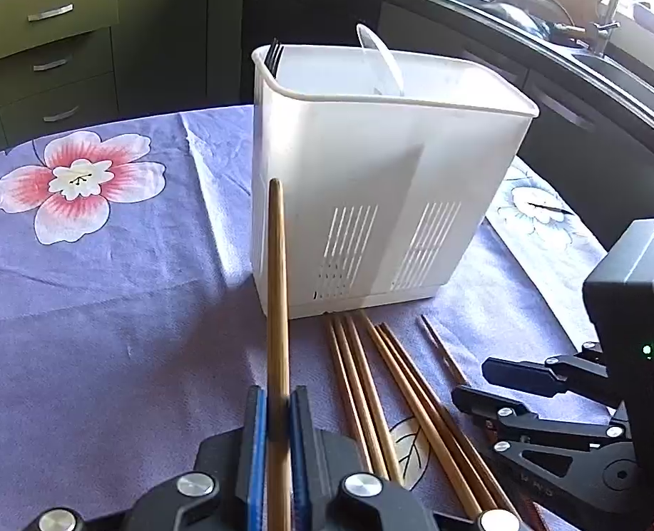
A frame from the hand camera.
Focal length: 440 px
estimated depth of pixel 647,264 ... 12.1 centimetres.
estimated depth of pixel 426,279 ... 29.1 centimetres.
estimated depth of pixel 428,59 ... 23.0 centimetres.
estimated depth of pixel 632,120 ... 58.5 centimetres.
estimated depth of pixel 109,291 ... 27.1 centimetres.
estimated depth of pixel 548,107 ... 71.2 centimetres.
